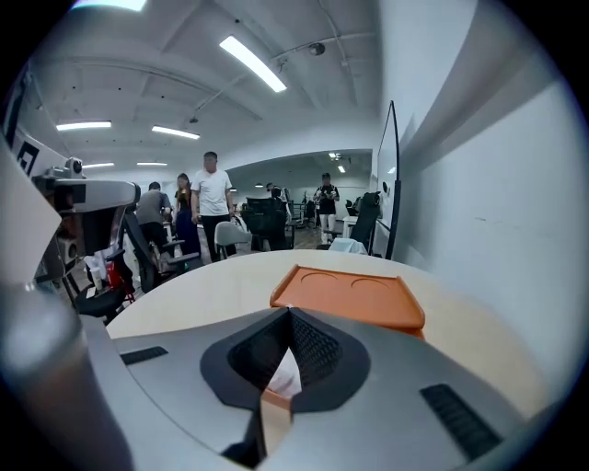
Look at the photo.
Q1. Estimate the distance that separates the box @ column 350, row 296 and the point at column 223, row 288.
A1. approx 35.6 cm

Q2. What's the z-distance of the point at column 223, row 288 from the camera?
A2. It's about 38.4 cm away.

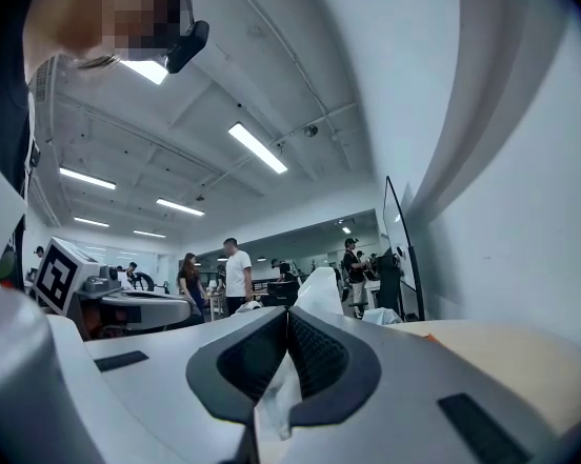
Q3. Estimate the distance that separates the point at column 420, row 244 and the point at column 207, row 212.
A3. approx 587.9 cm

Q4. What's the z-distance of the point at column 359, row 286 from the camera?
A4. It's about 275.0 cm away.

